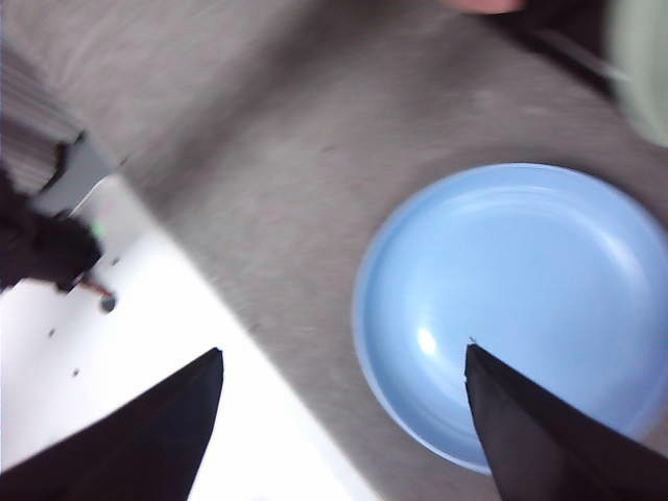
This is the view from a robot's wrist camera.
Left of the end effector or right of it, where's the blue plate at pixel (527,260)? Right
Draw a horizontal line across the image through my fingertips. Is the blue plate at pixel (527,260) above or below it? Above
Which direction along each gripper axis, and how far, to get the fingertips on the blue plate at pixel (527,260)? Right 12.5 cm / down 5.1 cm / forward 19.2 cm
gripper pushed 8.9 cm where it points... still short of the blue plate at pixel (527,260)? Yep
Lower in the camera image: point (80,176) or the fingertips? The fingertips
